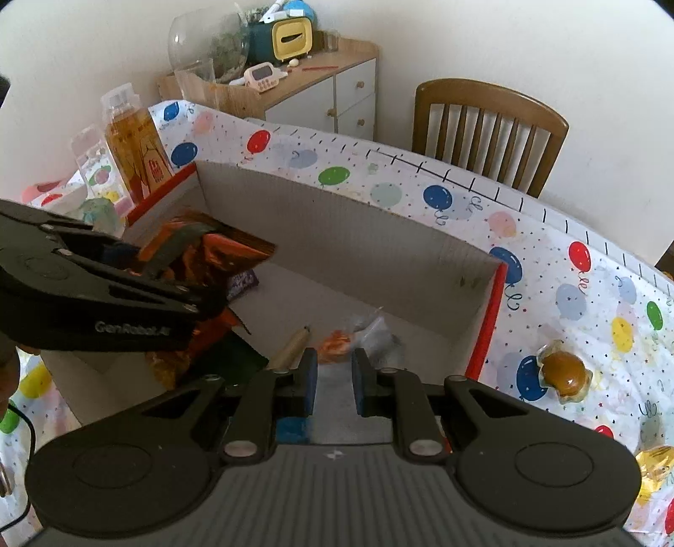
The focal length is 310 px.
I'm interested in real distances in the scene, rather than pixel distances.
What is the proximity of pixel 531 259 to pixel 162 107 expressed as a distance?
643mm

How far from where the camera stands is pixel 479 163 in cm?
81.9

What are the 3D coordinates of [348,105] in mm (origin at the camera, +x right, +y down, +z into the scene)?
(43, -501, 802)

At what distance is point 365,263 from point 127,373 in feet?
0.764

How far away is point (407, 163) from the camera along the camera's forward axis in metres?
0.401

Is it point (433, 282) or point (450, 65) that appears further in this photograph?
point (450, 65)

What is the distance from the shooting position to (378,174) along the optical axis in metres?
0.395

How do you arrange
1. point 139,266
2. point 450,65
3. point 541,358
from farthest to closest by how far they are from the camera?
point 450,65 → point 541,358 → point 139,266

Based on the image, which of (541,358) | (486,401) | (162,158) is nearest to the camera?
(486,401)

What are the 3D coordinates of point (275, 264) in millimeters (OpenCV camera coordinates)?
(-57, -16, 305)

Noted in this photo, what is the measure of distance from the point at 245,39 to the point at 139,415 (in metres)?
0.888

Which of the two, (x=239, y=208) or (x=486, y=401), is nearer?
(x=486, y=401)

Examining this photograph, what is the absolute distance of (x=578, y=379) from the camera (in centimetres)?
19.5

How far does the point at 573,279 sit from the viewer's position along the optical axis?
11.27 inches

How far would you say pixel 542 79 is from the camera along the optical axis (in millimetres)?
614

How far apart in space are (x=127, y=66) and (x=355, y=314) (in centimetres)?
73.5

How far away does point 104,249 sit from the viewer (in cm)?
15.3

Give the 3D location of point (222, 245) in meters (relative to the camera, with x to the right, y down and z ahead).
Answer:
(-0.066, -0.021, 0.179)

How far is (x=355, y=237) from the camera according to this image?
226 mm

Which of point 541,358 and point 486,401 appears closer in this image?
point 486,401

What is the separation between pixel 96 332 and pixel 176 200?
206mm

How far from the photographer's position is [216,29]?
0.546 m

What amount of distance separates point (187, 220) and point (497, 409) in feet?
0.624
